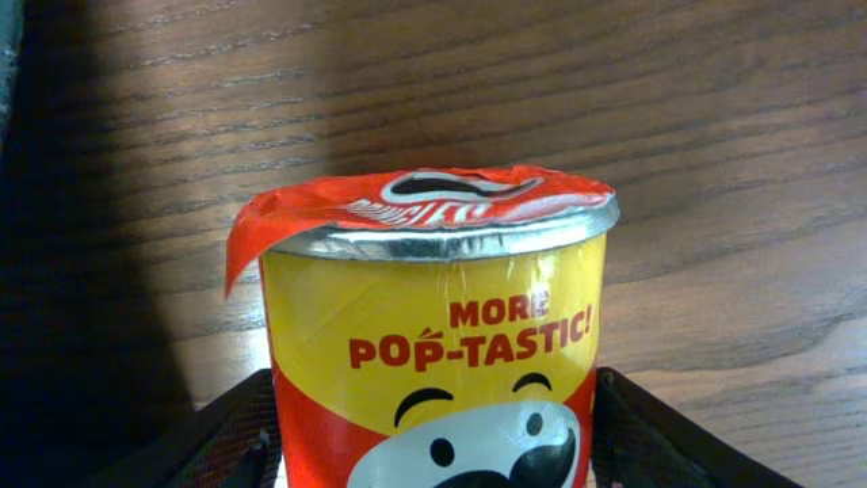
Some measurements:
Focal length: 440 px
Question: The container at (431, 265): nearer than 0.089m to the end effector's fingertips?
Options: No | Yes
Answer: Yes

